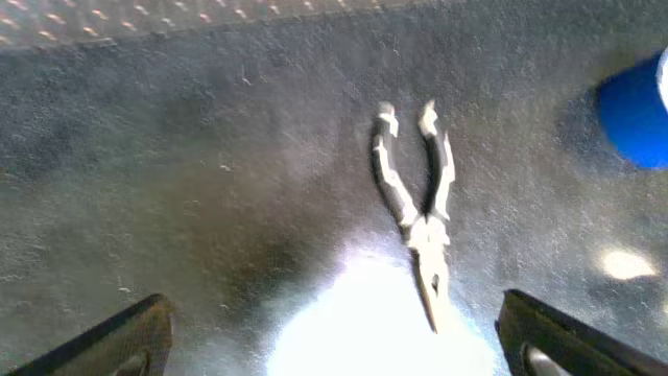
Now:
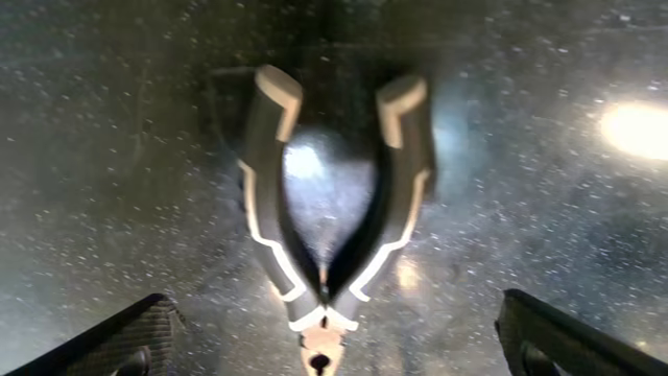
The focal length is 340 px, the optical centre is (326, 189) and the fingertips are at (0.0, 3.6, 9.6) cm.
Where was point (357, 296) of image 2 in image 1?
[441, 211]
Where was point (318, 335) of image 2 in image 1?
[428, 251]
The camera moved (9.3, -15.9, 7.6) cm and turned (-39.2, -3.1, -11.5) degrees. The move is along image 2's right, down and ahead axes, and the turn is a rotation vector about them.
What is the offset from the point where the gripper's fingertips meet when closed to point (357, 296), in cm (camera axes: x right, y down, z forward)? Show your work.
Match in image 1: (441, 211)
Lens distortion: small
Corrected for the turn = (441, 211) rotated by (39.2, 3.1, 11.5) degrees = (507, -20)
Disparity in y = -20 - 296 = -316 px
Pixels from centre = -20 - 189 = -209 px
Depth = (focal length × move down - pixels from centre × move ahead) / disparity = (340 × (-15.9) - (-209) × 7.6) / (-316) = (-5406 - (-1588.4)) / (-316) = -3817.6 / (-316) = 12.1 cm
Right of the camera = (x - centre x) × depth / focal length = (357 - 326) × 12.1 / 340 = 1.1 cm
Down from the camera = (y - centre y) × depth / focal length = (296 - 189) × 12.1 / 340 = 3.8 cm
From the fingertips = (right, down, depth) - fingertips = (1.1, 3.8, 12.1) - (0.0, 3.6, 9.6) = (1.1, 0.2, 2.5) cm
Would the fingertips close on that exact spot? no
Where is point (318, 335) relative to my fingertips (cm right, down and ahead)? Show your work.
Match in image 1: (428, 251)
Lens distortion: small
Corrected for the turn = (428, 251) rotated by (39.2, 3.1, 11.5) degrees = (470, 28)
Disparity in y = 28 - 335 = -307 px
Pixels from centre = 28 - 189 = -161 px
Depth = (focal length × move down - pixels from centre × move ahead) / disparity = (340 × (-15.9) - (-161) × 7.6) / (-307) = (-5406 - (-1223.6)) / (-307) = -4182.4 / (-307) = 13.6 cm
Right of the camera = (x - centre x) × depth / focal length = (318 - 326) × 13.6 / 340 = -0.3 cm
Down from the camera = (y - centre y) × depth / focal length = (335 - 189) × 13.6 / 340 = 5.8 cm
From the fingertips = (right, down, depth) - fingertips = (-0.3, 5.8, 13.6) - (0.0, 3.6, 9.6) = (-0.3, 2.2, 4.0) cm
Would the fingertips close on that exact spot? no
